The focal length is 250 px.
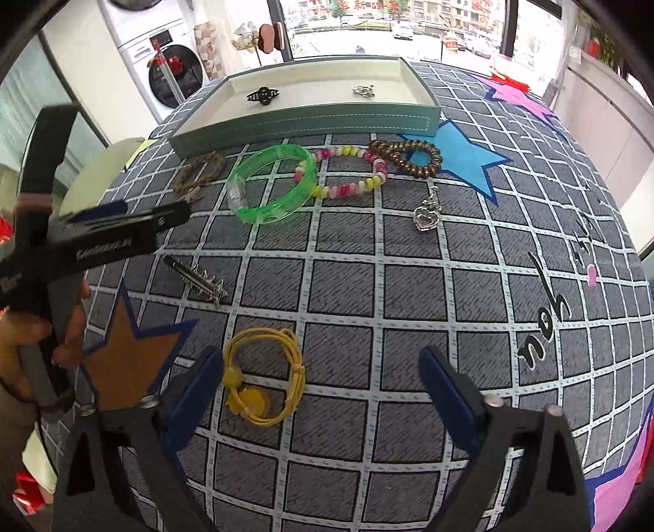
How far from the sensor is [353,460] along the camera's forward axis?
0.102 metres

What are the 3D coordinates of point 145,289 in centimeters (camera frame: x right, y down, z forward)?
(-14.0, 0.8, 16.6)

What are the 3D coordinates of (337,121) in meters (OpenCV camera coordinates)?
(0.016, -0.147, 0.202)

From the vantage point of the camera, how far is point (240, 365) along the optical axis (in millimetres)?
132

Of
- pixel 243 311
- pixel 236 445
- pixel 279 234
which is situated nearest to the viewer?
pixel 236 445

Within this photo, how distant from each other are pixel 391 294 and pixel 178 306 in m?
0.140

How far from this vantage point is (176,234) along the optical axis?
0.185 m

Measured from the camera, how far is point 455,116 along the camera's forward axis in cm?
22.0

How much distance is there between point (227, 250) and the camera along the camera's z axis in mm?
168

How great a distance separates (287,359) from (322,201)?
113mm

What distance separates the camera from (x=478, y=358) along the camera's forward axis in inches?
4.52

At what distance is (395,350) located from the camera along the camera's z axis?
0.125 m

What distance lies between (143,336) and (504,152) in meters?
0.370

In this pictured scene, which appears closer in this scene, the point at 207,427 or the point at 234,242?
the point at 207,427

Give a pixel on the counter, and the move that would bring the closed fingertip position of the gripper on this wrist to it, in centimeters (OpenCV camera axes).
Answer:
[348, 287], offset (1.5, -3.2, 1.5)

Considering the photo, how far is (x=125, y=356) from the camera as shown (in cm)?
14.3

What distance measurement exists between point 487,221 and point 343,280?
4.62 inches

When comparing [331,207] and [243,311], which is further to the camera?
[331,207]
